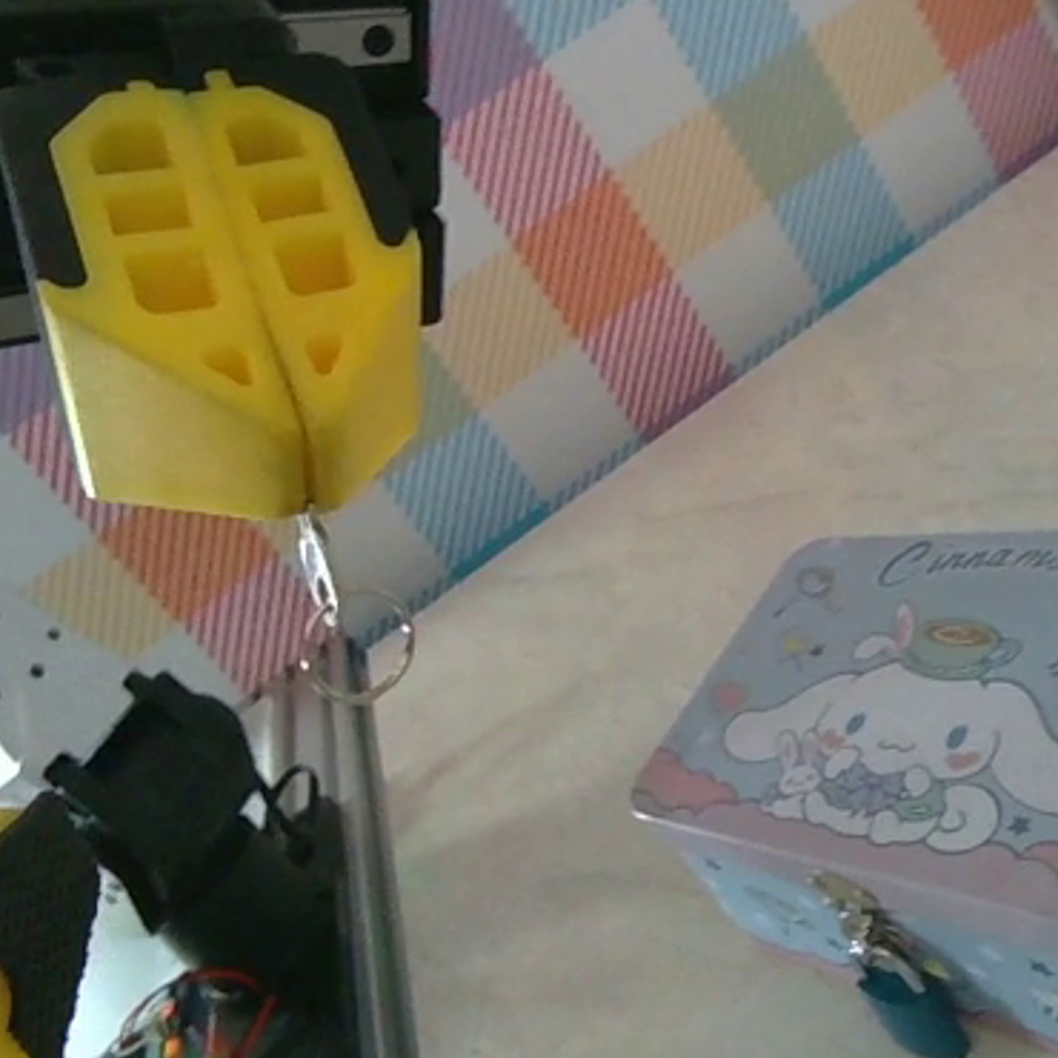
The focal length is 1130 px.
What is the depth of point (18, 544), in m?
0.75
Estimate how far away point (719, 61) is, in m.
0.79
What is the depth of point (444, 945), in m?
0.47
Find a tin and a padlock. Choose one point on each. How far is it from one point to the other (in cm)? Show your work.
Tin: pixel (1053, 667), depth: about 30.6 cm
Padlock: pixel (902, 1010), depth: about 30.8 cm
Difference across the image: about 10.4 cm
Depth difference = 30.8 - 30.6 = 0.2 cm
Distance = sqrt(difference across the image^2 + depth difference^2) = sqrt(10.4^2 + 0.2^2) = 10.4 cm
